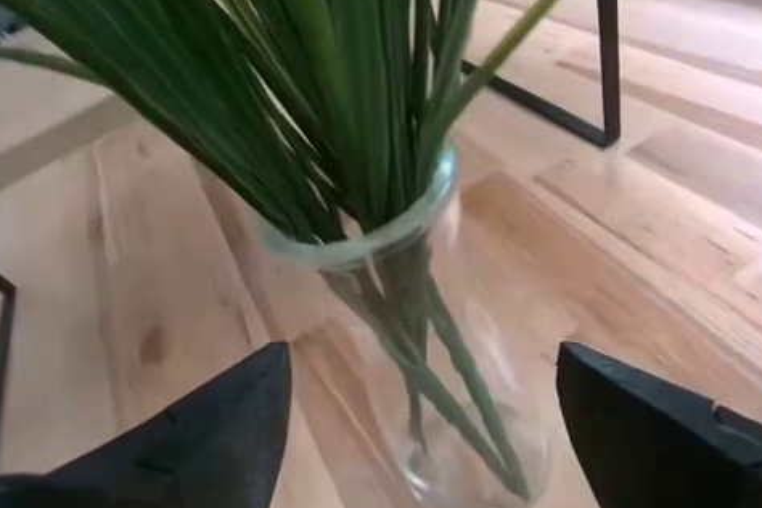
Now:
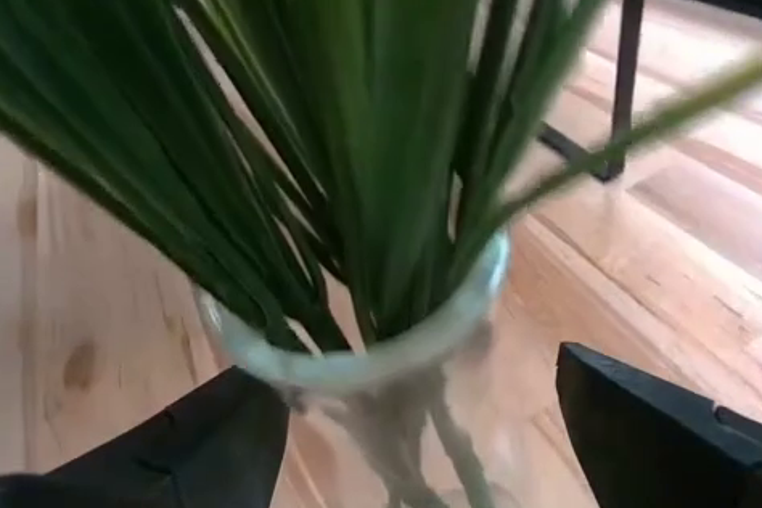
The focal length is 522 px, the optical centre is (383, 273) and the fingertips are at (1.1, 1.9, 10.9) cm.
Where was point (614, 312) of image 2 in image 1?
[614, 259]
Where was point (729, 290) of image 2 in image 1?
[717, 231]
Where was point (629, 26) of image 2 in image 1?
[605, 1]
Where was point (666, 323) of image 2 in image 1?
[660, 264]
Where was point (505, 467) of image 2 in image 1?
[507, 385]
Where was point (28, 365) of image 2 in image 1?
[109, 351]
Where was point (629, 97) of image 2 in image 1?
[615, 65]
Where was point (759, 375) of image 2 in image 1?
[744, 300]
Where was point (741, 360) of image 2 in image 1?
[729, 290]
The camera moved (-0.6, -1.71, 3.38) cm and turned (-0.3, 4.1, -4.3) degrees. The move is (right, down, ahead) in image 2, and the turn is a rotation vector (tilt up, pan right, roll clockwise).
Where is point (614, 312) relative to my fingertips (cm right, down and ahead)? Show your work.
Same point in image 1: (614, 259)
Lens distortion: small
With the camera's turn undone = (614, 259) rotated by (0.3, -4.1, 4.3) degrees = (571, 272)
Disparity in x = 571 - 614 = -43 px
Pixels from centre = 571 - 383 = 188 px
Depth = (focal length · move right - pixels from centre · move ahead) / disparity = (522 · (-0.6) - 188 · 3.38) / (-43) = (-313.2 - 635.44) / (-43) = -948.64 / (-43) = 22.1 cm
Right of the camera = (x - centre x) · depth / focal length = (614 - 383) · 22.1 / 522 = 9.8 cm
Down from the camera = (y - centre y) · depth / focal length = (312 - 273) · 22.1 / 522 = 1.7 cm
From the fingertips = (right, down, depth) - fingertips = (9.8, 1.7, 22.1) - (1.1, 1.9, 10.9) = (8.7, -0.2, 11.2) cm
Would the fingertips close on that exact spot? no
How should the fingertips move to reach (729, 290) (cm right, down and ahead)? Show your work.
Same point in image 1: (717, 231)
Lens distortion: small
With the camera's turn undone = (717, 231) rotated by (0.3, -4.1, 4.3) degrees = (669, 253)
Disparity in x = 669 - 729 = -60 px
Pixels from centre = 669 - 383 = 286 px
Depth = (focal length · move right - pixels from centre · move ahead) / disparity = (522 · (-0.6) - 286 · 3.38) / (-60) = (-313.2 - 966.68) / (-60) = -1279.88 / (-60) = 21.3 cm
Right of the camera ≈ 14.3 cm
Down from the camera ≈ 0.7 cm
From the fingertips = (right, down, depth) - fingertips = (14.3, 0.7, 21.3) - (1.1, 1.9, 10.9) = (13.2, -1.2, 10.4) cm
Would the fingertips close on that exact spot? no
